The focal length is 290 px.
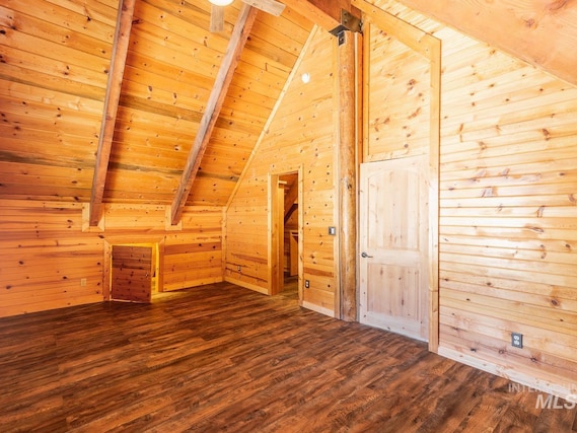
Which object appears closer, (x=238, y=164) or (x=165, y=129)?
(x=165, y=129)

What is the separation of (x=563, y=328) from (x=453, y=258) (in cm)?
88

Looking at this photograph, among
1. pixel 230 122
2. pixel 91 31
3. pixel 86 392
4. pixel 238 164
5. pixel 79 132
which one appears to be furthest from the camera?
pixel 238 164

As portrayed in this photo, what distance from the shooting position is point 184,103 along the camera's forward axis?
396cm

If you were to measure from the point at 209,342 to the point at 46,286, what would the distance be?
2915 millimetres

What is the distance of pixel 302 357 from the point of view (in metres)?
2.86

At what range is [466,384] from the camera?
7.90ft

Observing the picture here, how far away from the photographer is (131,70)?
3367mm

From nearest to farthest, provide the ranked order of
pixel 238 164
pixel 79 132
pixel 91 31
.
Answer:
pixel 91 31 < pixel 79 132 < pixel 238 164

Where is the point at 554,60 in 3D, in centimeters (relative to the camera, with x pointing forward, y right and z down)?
(103, 92, -54)

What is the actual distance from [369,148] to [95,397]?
11.9ft

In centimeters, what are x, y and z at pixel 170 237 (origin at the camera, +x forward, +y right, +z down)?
(543, -219, 40)

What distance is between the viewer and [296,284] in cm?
585

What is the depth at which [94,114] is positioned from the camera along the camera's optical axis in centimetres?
347

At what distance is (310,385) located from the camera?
238cm

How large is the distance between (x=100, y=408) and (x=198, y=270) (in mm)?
3730

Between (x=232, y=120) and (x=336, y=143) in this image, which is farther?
(x=232, y=120)

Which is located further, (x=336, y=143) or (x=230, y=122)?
(x=230, y=122)

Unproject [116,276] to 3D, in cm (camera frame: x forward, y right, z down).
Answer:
(478, -283, 98)

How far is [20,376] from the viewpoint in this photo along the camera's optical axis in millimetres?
2485

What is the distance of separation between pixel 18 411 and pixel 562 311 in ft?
13.2

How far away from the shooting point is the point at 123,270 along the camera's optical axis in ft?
15.6

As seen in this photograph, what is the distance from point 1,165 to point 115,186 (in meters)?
1.29
